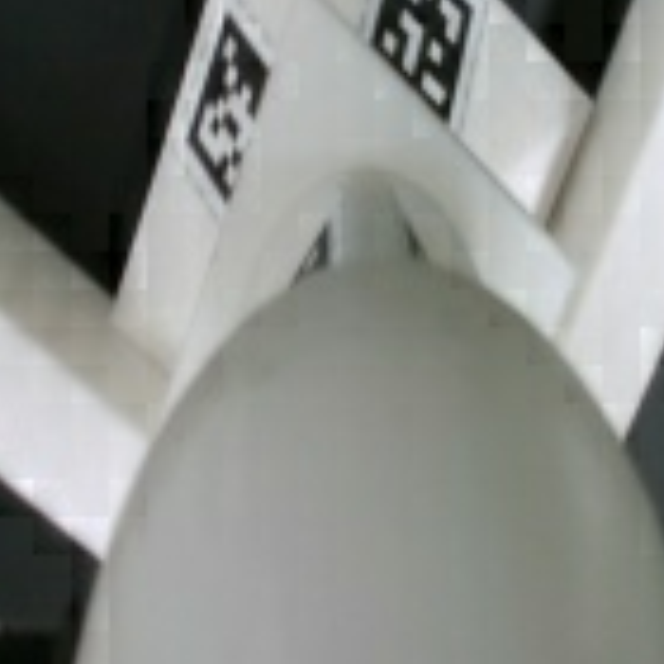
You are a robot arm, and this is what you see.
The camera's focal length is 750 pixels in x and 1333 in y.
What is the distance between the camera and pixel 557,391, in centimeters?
6.4 centimeters
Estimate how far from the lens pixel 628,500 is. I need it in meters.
0.064 meters
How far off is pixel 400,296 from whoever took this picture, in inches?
2.6 inches
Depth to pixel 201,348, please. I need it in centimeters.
13.1 centimeters
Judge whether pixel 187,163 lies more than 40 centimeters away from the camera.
Nope
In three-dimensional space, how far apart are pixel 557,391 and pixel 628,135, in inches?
4.4 inches
